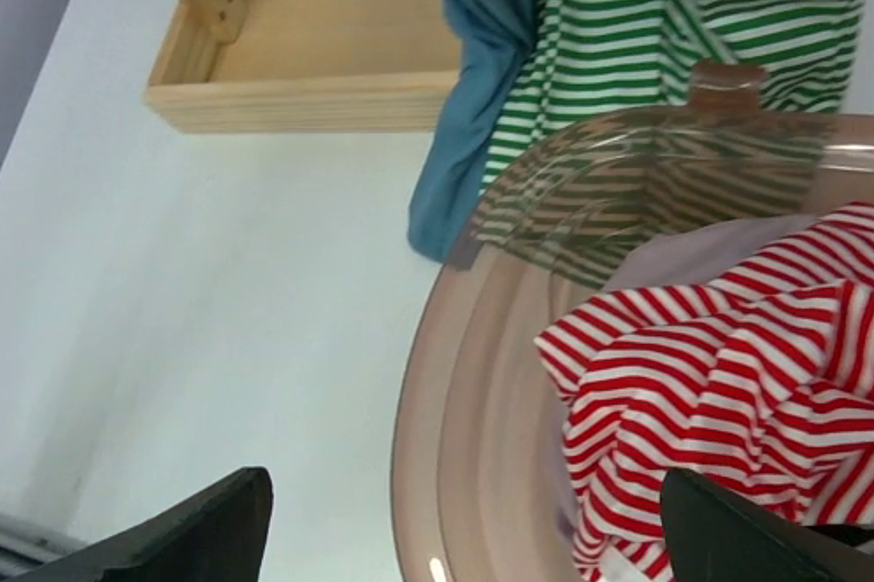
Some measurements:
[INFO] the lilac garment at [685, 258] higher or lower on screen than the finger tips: higher
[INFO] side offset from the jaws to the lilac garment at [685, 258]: right: 0.122m
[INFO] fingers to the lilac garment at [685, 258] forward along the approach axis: 0.224m
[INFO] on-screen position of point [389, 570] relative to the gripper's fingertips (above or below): below
